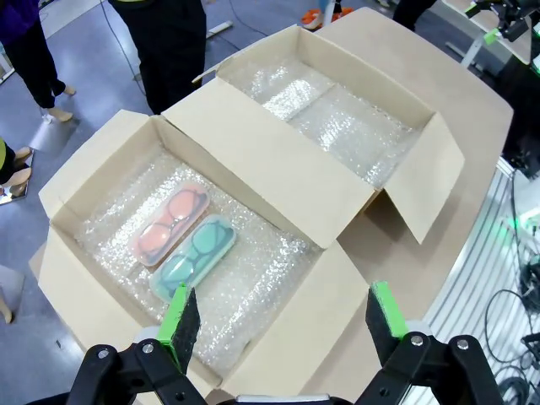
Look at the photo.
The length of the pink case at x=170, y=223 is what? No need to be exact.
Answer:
0.16m
